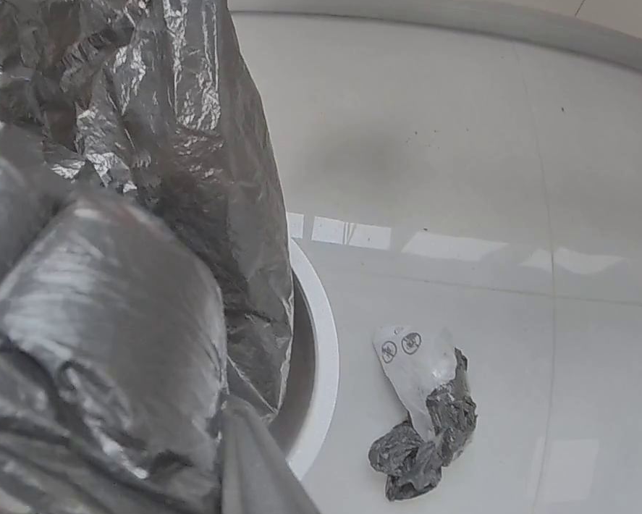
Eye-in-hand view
is the camera less than 900mm away from the spot at (515, 440)
(yes/no)
Yes
is the camera less than 600mm away from the spot at (355, 338)
(yes/no)
Yes
is the camera less than 720mm away from the spot at (508, 399)
(yes/no)
Yes
is the camera less than 400mm away from the spot at (520, 77)
(yes/no)
No
